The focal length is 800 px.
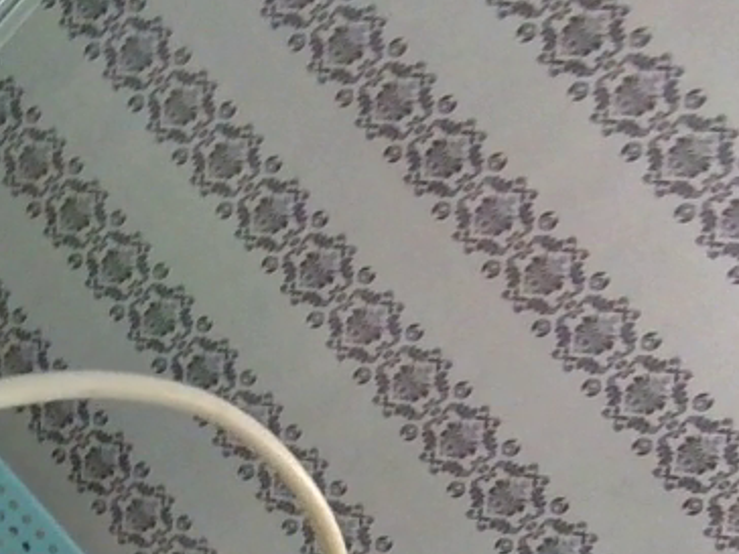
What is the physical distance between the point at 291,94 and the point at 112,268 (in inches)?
8.48

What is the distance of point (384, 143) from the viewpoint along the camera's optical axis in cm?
64.1

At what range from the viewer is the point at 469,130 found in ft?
2.06

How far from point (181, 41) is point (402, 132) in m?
0.20

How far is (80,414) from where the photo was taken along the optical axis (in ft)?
2.29

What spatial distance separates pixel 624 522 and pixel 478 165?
0.30m

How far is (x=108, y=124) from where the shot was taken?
683 mm

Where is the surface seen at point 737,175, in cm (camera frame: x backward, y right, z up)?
(-59.5, 26.7, 7.3)

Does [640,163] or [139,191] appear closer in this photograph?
[640,163]

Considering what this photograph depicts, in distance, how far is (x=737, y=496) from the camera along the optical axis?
604mm

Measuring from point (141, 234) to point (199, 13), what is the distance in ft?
0.62

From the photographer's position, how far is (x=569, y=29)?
61.3 centimetres

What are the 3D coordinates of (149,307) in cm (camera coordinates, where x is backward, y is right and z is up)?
(-68.3, -19.1, -2.7)

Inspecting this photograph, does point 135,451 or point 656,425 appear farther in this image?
point 135,451

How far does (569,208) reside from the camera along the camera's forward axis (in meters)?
0.62

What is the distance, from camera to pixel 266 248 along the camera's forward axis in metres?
0.66

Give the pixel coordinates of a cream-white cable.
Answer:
(104, 392)

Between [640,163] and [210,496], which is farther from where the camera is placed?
[210,496]
